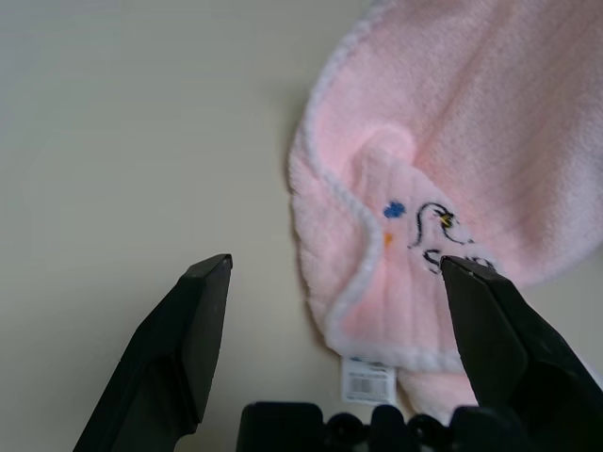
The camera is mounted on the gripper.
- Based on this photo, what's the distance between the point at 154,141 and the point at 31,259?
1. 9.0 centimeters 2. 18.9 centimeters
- 1
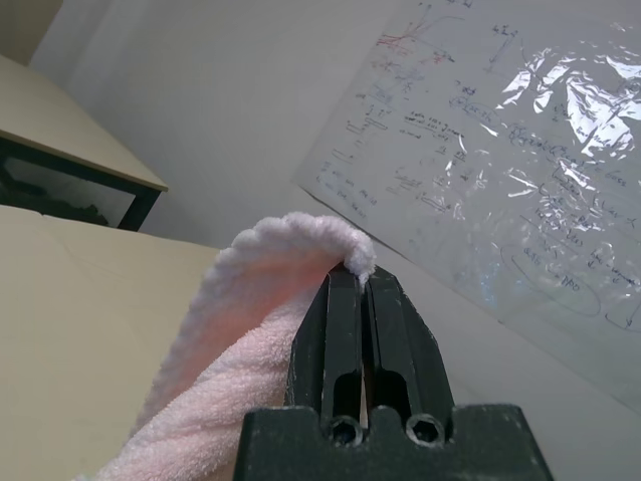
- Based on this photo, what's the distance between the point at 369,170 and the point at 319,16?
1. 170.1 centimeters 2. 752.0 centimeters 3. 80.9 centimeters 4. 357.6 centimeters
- 3
